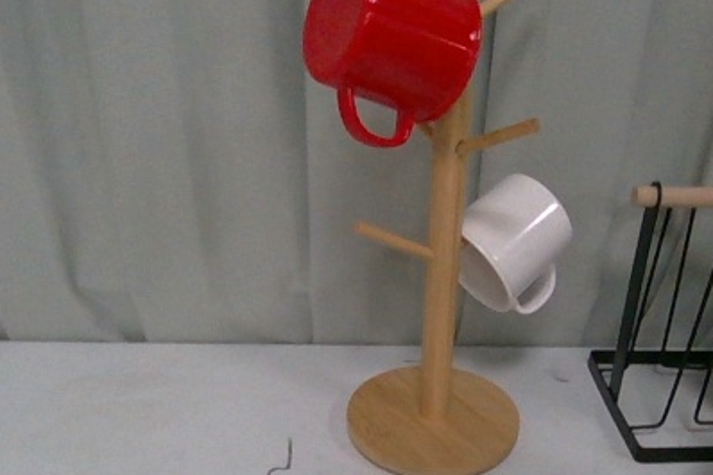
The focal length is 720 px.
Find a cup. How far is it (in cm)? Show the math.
Pixel: (391, 36)
Edges: (305, 25), (467, 82)
Size in the image = √((467 - 305)² + (82 - 25)²) = 172 px
Real size ≈ 8.9 cm
Distance = focal length · real size / size in the image = 720 · 8.9 / 172 = 37.3 cm
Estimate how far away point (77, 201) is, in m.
0.535
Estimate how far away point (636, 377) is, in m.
0.584
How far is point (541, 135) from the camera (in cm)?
49.2
